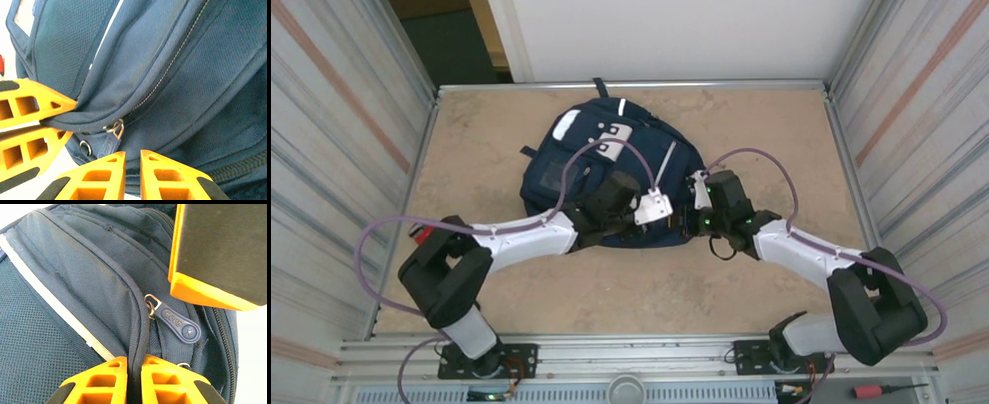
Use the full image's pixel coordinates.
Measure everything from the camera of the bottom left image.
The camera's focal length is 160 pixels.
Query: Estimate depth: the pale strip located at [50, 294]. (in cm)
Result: 11.9 centimeters.
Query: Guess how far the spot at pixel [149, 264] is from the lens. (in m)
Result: 0.119 meters.
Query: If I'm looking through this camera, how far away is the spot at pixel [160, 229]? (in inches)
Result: 5.2 inches.
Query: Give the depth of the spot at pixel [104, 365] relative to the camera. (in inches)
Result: 3.1 inches.
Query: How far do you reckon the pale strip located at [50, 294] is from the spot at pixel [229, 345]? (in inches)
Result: 5.0 inches.
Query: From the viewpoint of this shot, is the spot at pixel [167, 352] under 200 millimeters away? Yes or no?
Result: Yes.
